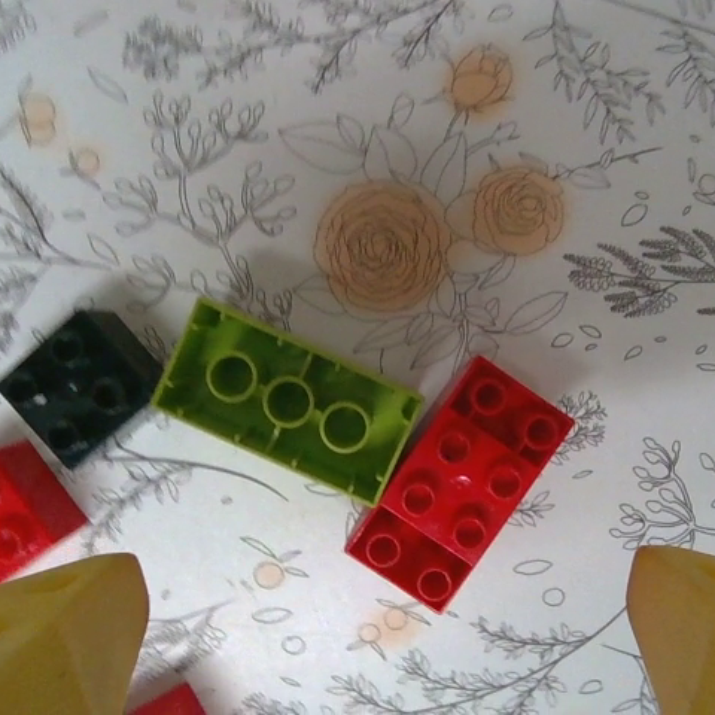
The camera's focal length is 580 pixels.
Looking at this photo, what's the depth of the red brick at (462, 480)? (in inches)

6 in

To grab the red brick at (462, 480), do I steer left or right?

Right

